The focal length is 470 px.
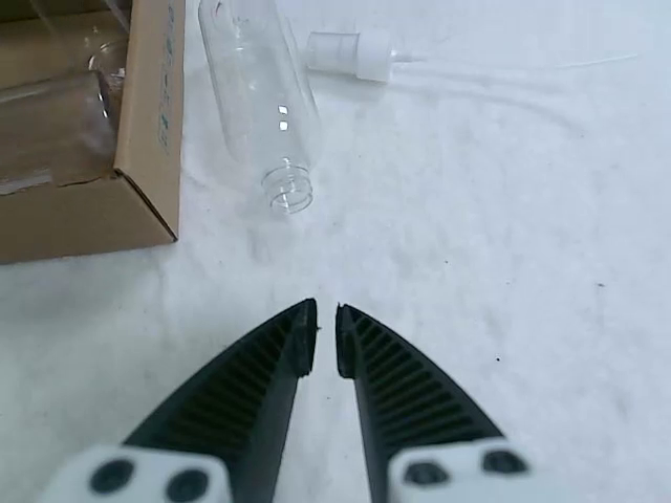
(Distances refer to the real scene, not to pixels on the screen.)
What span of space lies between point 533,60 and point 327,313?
21.5cm

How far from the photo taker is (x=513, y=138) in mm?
276

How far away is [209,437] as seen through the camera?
8.7 cm

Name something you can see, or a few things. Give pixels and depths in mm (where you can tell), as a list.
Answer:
- uncapped bottle [258,105]
- cardboard box [147,136]: 195 mm

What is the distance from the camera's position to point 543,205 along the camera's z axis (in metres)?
0.26

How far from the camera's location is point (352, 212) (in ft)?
0.82

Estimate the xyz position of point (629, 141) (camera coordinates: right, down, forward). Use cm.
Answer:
(16.7, -6.5, 27.9)

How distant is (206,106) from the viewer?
0.902ft

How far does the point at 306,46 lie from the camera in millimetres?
291

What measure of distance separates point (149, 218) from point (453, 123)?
0.18 metres

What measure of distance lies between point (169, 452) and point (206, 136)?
21.6 centimetres

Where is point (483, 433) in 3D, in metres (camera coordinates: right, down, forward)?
(0.026, 0.033, 0.087)

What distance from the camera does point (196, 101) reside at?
0.28 m

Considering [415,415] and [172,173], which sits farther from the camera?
[172,173]

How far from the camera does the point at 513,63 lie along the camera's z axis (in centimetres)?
30.2

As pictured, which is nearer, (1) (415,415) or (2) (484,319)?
(1) (415,415)

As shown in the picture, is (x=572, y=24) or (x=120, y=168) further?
(x=572, y=24)

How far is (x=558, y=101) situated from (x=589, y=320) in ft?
0.46
